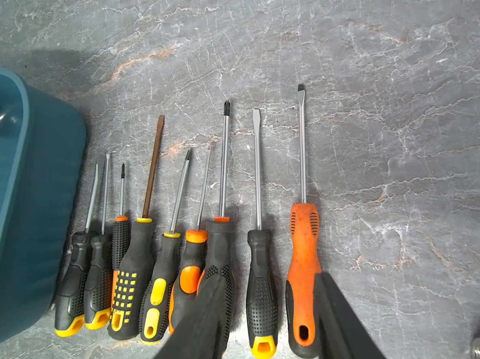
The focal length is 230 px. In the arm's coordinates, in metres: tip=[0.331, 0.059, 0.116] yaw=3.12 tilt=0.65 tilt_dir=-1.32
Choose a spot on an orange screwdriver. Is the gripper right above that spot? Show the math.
Orange screwdriver: pixel (303, 247)
Spot straight below the gripper: (292, 250)
Gap right in the picture ≈ 0.009 m
Gap up in the picture ≈ 0.003 m
Picture right, in the arm's axes = (cos(yaw), sin(yaw)) = (cos(3.12), sin(3.12)) = (-1.000, 0.022)
Picture up, in the arm's axes = (-sin(yaw), cos(yaw)) = (-0.022, -1.000)
Move = gap right × picture right + gap up × picture up = 0.009 × (-1.000, 0.022) + 0.003 × (-0.022, -1.000) = (-0.009, -0.003) m
New position = tip + move = (0.331, 0.059) + (-0.009, -0.003) = (0.322, 0.056) m
Distance to move = √((-0.009)² + (-0.003)²) = 0.009 m
Lined up (within 0.02 m)? 0.009 < 0.02, so yes
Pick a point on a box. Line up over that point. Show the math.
Box: pixel (10, 193)
Spot straight below the gripper: (292, 250)
Gap right in the picture ≈ -0.222 m
Gap up in the picture ≈ 0.040 m
Picture right, in the arm's axes = (cos(yaw), sin(yaw)) = (cos(3.12), sin(3.12)) = (-1.000, 0.022)
Picture up, in the arm's axes = (-sin(yaw), cos(yaw)) = (-0.022, -1.000)
Move = gap right × picture right + gap up × picture up = -0.222 × (-1.000, 0.022) + 0.040 × (-0.022, -1.000) = (0.221, -0.045) m
New position = tip + move = (0.331, 0.059) + (0.221, -0.045) = (0.552, 0.014) m
Distance to move = √(0.221² + (-0.045)²) = 0.226 m
Lined up before moving (within 0.02 m)? 0.226 ≥ 0.02, so no
